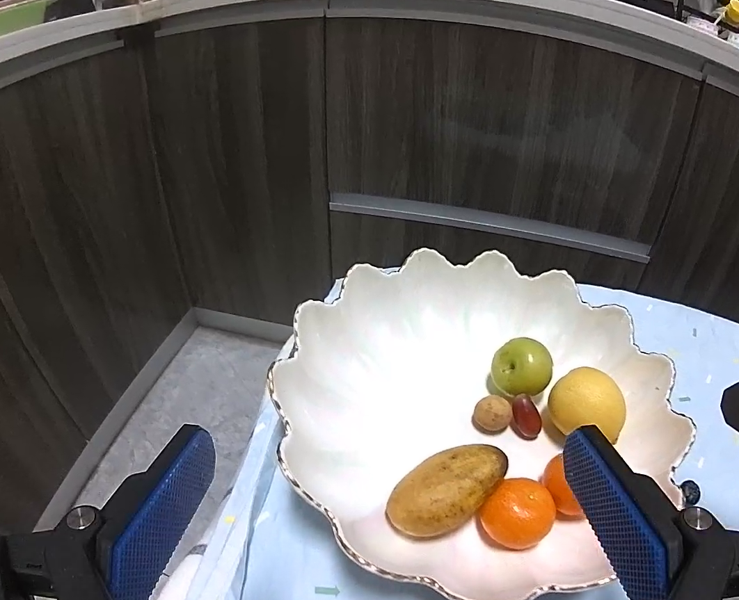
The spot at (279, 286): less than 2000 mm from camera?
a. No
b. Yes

b

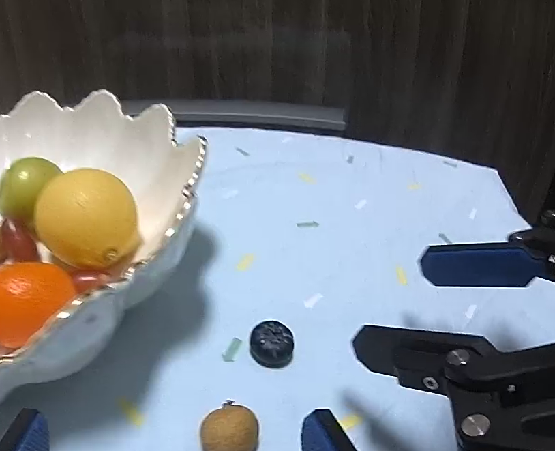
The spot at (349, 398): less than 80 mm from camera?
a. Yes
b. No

b

